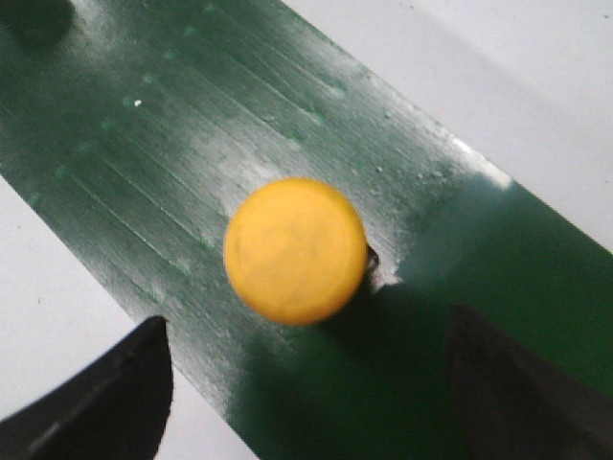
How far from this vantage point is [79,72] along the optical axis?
0.737 feet

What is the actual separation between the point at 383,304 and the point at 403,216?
0.04m

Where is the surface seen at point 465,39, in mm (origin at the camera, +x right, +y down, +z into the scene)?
(94, -104, 277)

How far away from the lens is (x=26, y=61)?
0.23 meters

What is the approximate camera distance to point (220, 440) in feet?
0.84

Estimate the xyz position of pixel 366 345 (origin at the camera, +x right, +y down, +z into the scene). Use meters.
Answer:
(0.025, 0.049, 0.185)

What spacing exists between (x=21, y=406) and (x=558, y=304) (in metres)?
0.28

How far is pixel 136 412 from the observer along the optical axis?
9.2 centimetres

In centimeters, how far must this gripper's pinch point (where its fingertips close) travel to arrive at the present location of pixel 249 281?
2.3

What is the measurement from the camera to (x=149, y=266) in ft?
0.67

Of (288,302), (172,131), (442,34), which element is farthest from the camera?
(442,34)

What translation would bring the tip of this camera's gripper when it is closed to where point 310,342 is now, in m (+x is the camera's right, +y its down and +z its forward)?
(0.000, 0.017, 0.072)

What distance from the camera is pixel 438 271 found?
0.19m

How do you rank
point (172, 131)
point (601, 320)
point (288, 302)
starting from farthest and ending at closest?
point (172, 131), point (601, 320), point (288, 302)

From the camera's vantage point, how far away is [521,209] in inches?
7.30

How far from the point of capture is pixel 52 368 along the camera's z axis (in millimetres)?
274

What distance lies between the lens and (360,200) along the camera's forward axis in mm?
195

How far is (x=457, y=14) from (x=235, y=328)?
0.724ft

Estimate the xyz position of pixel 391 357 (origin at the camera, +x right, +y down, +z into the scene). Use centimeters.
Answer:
(3.4, 5.4, 18.3)

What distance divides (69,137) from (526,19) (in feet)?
0.83

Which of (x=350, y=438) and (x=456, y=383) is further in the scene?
(x=350, y=438)

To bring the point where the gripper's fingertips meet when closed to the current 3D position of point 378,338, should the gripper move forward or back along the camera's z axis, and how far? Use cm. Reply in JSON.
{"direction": "forward", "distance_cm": 6.8}

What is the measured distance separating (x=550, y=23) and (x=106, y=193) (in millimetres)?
257

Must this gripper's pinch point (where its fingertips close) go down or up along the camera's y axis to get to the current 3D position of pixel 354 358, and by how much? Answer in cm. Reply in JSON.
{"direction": "down", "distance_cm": 2.3}

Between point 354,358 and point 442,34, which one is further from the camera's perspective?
point 442,34

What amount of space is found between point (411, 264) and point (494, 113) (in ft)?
0.42

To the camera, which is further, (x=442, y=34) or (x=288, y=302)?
(x=442, y=34)
